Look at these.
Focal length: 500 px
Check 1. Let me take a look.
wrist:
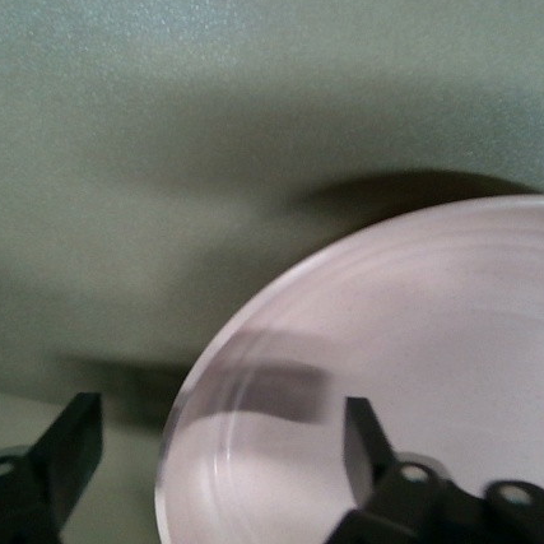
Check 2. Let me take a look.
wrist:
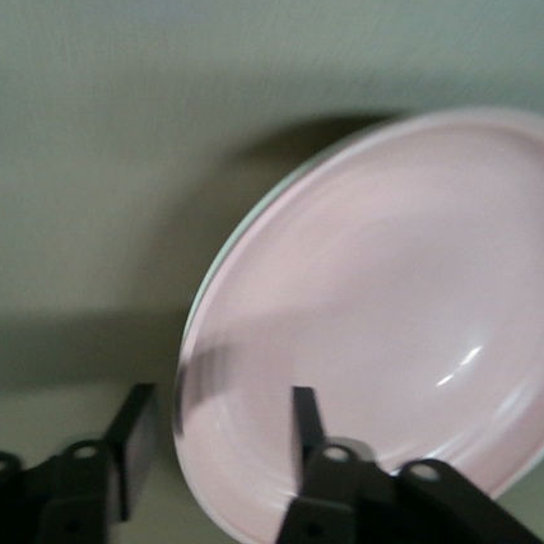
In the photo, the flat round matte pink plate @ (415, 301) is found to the right of the gripper.
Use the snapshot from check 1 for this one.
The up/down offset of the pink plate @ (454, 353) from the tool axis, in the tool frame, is three centimetres up.
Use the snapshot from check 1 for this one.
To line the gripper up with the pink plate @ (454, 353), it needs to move seven centimetres right.
